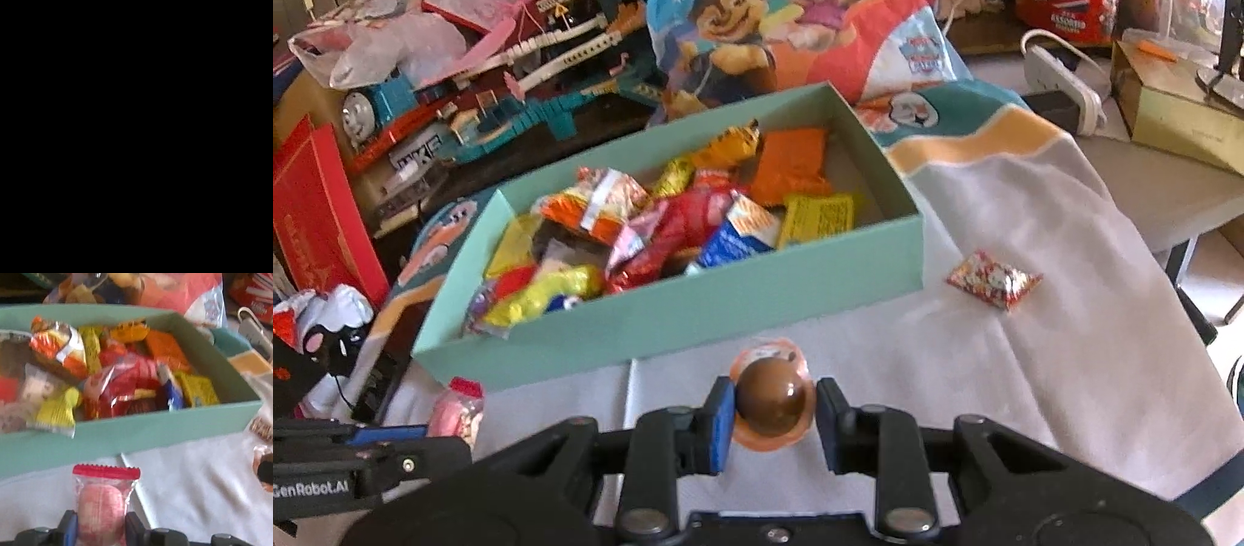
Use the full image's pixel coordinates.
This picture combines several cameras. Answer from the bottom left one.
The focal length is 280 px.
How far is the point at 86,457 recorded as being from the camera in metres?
0.277

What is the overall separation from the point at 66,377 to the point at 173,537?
294 millimetres

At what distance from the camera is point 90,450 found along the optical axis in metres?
0.271

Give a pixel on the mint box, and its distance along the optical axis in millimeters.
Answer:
(96, 437), 259 millimeters

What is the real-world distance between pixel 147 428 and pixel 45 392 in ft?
0.387

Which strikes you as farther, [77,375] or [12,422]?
[77,375]

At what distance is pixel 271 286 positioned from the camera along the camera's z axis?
0.750 m

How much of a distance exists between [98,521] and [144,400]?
0.231 meters

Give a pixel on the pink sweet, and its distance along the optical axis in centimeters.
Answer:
[100,509], 13.5 centimeters

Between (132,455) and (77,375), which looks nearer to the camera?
(132,455)

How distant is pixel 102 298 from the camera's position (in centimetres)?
49.4

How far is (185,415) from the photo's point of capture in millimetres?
295

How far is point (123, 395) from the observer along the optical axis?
1.063ft

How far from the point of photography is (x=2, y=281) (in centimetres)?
53.0

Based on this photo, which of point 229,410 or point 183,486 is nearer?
point 183,486

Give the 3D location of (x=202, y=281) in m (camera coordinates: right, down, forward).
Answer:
(0.148, -0.280, 0.556)

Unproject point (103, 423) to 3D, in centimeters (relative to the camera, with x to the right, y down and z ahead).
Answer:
(-2.9, 1.2, 24.7)

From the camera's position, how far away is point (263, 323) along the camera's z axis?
2.802 ft

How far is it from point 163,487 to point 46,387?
0.169m
